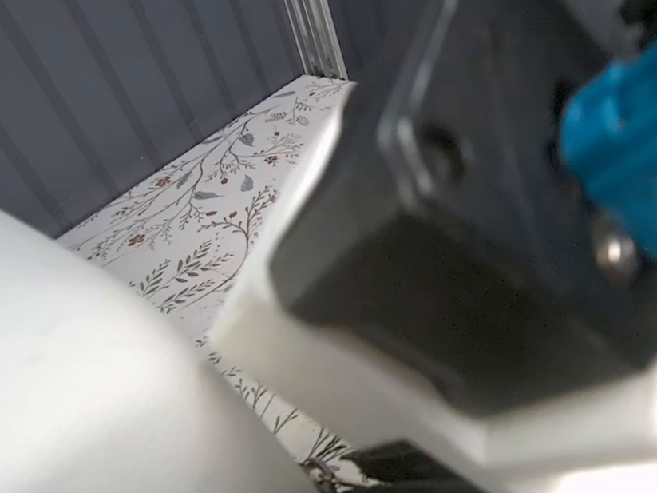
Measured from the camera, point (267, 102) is 27.5 inches away.
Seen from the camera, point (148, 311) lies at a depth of 3.7 inches.
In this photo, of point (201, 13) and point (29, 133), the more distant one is point (201, 13).
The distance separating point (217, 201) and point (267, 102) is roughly 7.7 inches.
